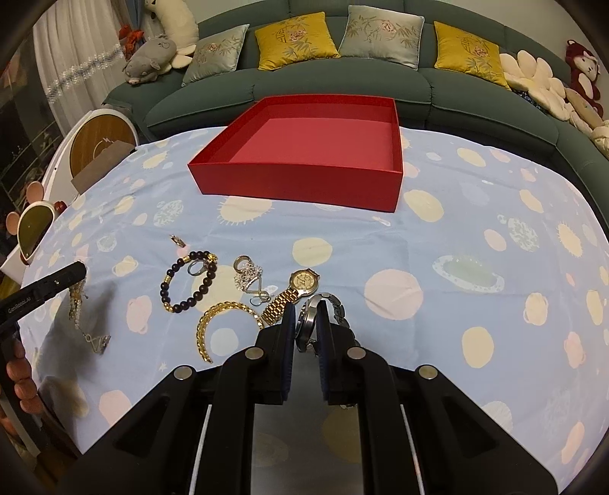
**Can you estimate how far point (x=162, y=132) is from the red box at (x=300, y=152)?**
115.6 centimeters

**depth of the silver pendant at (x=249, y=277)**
19.9 centimeters

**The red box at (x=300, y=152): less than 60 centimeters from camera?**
yes

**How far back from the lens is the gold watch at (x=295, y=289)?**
18.2 centimeters

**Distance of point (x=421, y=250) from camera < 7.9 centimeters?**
no

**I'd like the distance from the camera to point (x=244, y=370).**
6.9 centimeters

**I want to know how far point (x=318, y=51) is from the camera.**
87.9 centimeters

